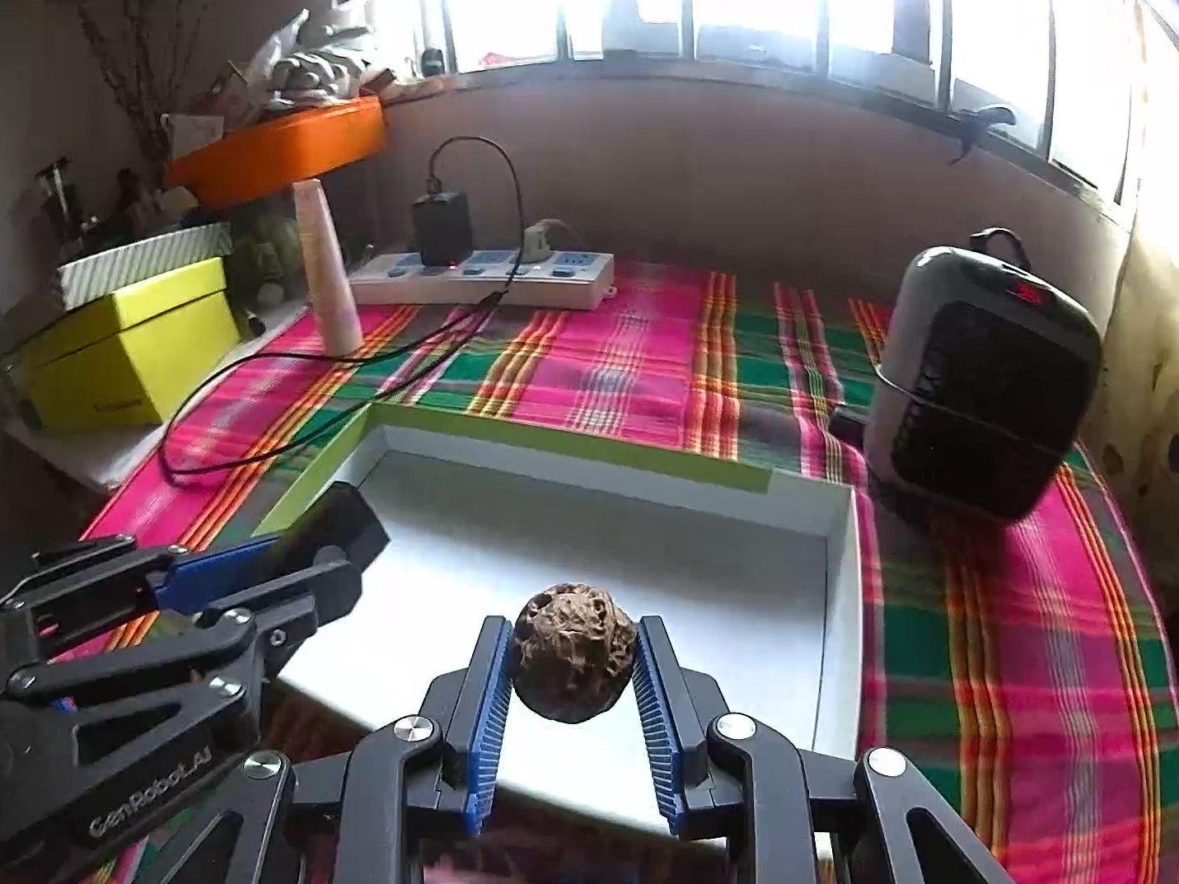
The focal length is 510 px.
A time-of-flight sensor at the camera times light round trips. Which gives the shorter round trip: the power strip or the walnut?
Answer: the walnut
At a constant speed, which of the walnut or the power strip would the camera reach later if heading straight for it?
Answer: the power strip
